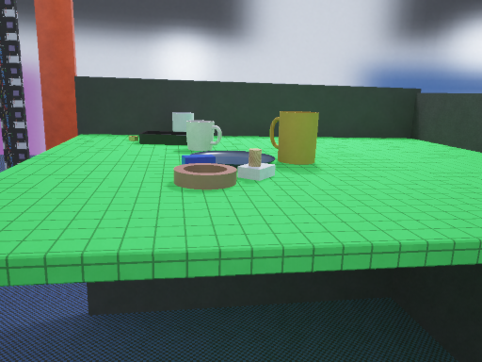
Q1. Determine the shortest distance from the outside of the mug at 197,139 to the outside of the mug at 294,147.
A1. 13.8 cm

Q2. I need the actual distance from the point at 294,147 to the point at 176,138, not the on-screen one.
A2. 40.0 cm

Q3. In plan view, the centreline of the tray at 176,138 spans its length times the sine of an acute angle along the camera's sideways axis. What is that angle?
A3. 89°

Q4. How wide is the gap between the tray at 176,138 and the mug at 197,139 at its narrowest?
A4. 2.7 cm

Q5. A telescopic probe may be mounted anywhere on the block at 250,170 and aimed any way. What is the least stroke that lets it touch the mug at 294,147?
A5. 13.8 cm

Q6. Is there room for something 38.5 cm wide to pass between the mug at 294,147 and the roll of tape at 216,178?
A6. No

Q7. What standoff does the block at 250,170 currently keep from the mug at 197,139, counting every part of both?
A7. 27.9 cm

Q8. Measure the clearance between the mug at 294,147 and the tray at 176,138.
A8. 24.6 cm

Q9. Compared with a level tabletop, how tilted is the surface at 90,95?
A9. 90°

